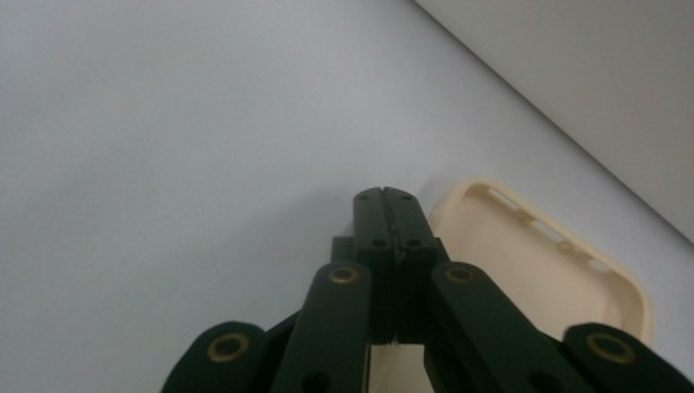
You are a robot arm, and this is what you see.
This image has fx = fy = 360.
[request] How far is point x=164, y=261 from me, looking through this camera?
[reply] 0.094 metres
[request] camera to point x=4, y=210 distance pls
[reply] 0.088 metres
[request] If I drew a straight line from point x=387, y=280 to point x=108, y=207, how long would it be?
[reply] 0.076 metres
